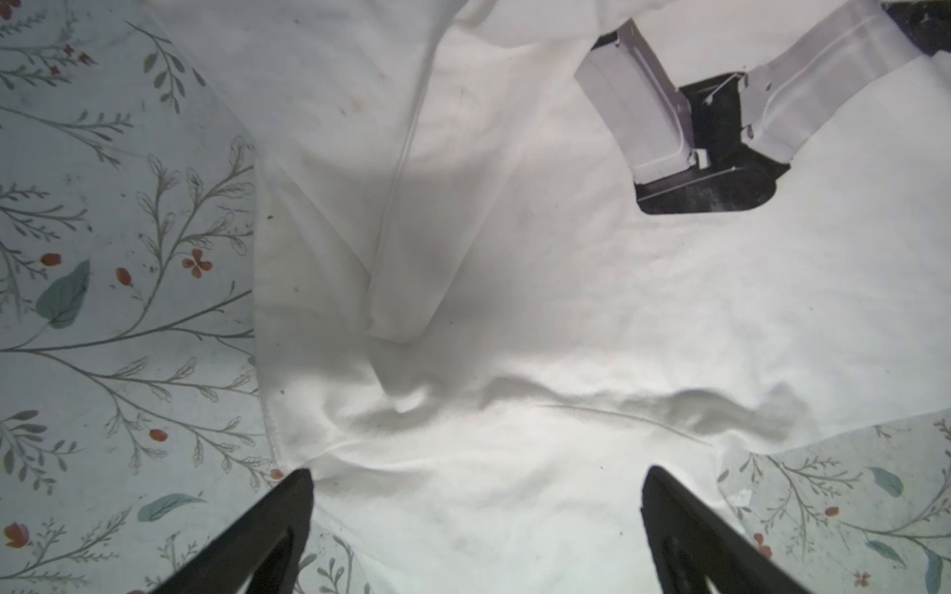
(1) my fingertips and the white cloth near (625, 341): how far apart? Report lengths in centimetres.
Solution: 11.1 centimeters
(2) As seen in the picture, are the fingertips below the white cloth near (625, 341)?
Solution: yes
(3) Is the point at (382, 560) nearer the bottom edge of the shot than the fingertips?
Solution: yes
